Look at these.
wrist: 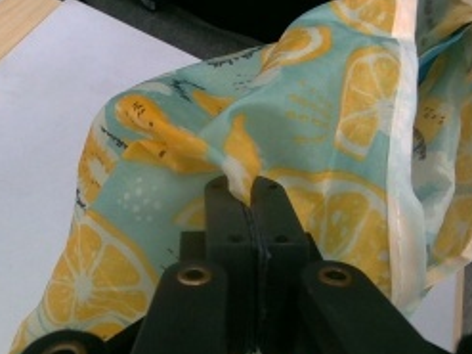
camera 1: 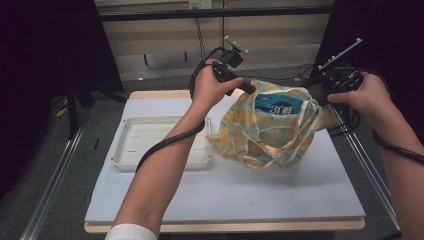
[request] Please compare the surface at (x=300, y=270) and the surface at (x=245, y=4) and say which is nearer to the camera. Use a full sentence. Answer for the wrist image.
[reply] Of the surface at (x=300, y=270) and the surface at (x=245, y=4), the camera is closer to the surface at (x=300, y=270).
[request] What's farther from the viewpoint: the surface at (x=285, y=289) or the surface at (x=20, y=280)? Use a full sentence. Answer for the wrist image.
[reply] Of the surface at (x=285, y=289) and the surface at (x=20, y=280), the one with the larger depth is the surface at (x=20, y=280).
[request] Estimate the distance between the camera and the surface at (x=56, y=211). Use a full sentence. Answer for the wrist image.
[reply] From where the picture was taken, the surface at (x=56, y=211) is about 0.334 metres away.
